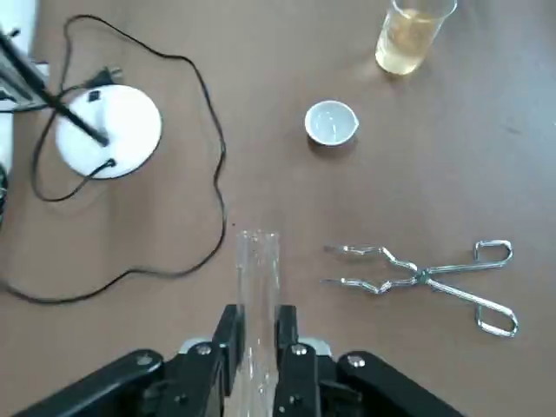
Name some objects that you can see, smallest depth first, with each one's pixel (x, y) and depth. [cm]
metal crucible tongs: [419, 276], 39.8 cm
small white bowl: [327, 122], 44.0 cm
white round lamp base: [131, 122], 44.9 cm
black power cord: [106, 76], 47.3 cm
black power cord: [106, 76], 47.3 cm

